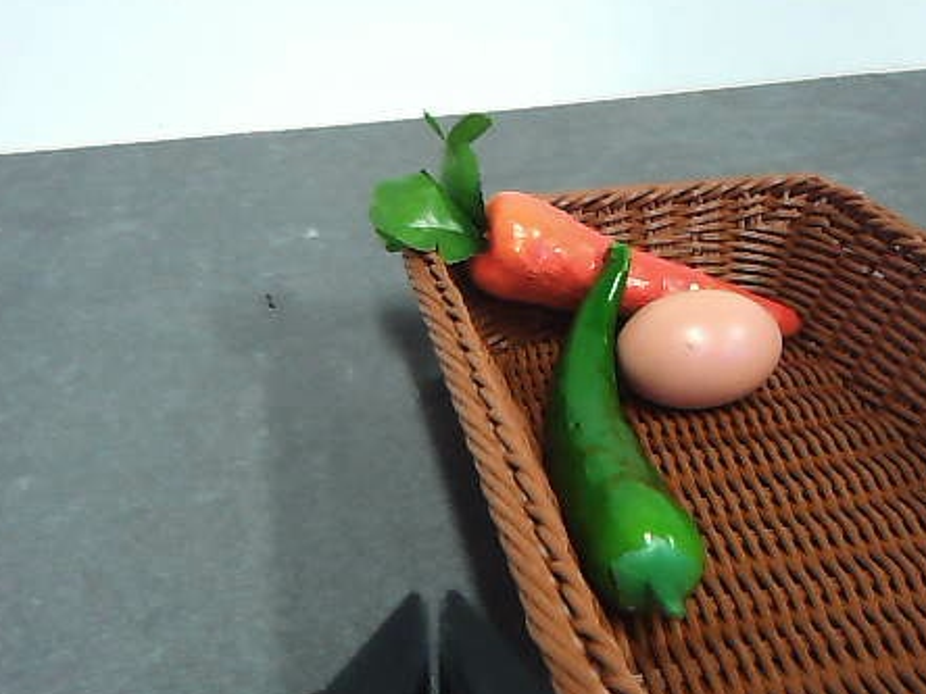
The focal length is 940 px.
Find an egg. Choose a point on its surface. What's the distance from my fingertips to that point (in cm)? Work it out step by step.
Where the fingertips would meet: at (442, 618), depth ≈ 12.3 cm
Egg: at (699, 347), depth ≈ 33.8 cm
Ahead = object depth − fingertip depth = 33.8 − 12.3 = 21.5 cm
Right of the fingertips ≈ 9.3 cm
Down from the fingertips ≈ -4.5 cm
Straight-line distance = √(ahead² + right² + down²) = √(21.5² + 9.3² + (-4.5)²) = 23.9 cm
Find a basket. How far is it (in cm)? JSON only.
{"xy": [866, 686], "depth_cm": 25.4}
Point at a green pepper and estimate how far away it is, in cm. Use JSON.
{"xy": [635, 536], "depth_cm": 25.5}
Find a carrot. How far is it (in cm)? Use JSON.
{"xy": [541, 255], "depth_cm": 36.8}
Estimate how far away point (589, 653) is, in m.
0.197
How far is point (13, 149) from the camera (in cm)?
70.1
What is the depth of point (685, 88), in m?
0.784
